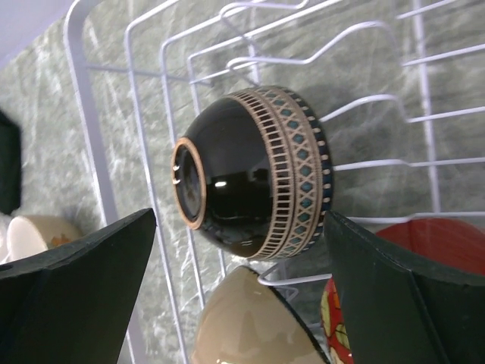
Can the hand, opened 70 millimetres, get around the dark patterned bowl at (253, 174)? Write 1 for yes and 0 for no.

0

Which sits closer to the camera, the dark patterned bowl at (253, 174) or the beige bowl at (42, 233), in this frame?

the dark patterned bowl

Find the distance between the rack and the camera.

252 millimetres

